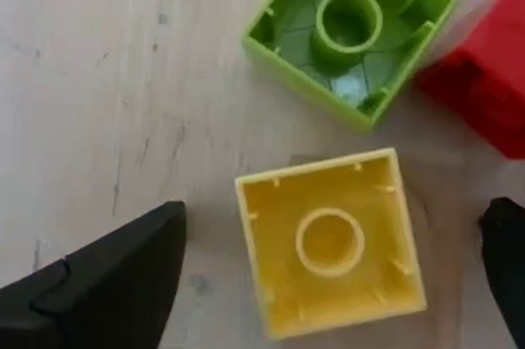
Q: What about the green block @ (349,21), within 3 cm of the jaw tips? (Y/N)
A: N
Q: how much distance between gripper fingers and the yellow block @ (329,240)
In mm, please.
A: 19 mm
